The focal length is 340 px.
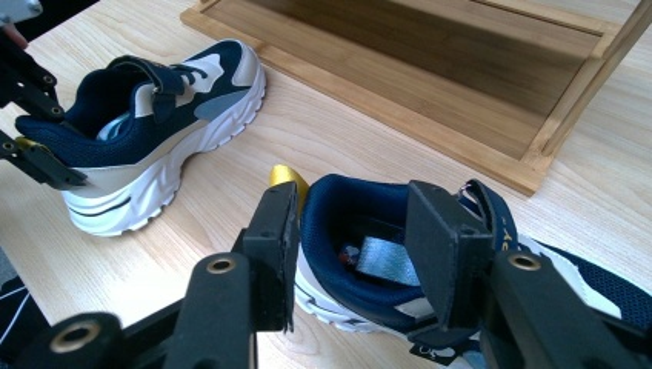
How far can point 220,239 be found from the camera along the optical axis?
0.901 feet

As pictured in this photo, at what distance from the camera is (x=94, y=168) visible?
24.5 centimetres

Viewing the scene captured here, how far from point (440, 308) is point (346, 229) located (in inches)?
4.84

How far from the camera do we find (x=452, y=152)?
28.3cm

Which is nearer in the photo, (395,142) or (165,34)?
(395,142)

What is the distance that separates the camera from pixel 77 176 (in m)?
0.242

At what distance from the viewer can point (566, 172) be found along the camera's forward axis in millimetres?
265

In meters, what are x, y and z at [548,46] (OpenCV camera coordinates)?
(0.224, -0.138, 0.334)

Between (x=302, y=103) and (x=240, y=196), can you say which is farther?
(x=302, y=103)

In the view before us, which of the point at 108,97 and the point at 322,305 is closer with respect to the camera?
the point at 322,305

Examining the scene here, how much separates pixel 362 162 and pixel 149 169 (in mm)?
178

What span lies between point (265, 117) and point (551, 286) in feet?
1.012

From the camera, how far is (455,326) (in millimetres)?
77

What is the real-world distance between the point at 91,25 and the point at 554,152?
60.0cm

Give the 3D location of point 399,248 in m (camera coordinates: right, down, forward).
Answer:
(0.041, 0.036, 0.186)

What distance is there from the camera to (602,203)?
249mm

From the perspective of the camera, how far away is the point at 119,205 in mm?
268

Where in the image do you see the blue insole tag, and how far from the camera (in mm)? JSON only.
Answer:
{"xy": [388, 262], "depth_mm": 184}
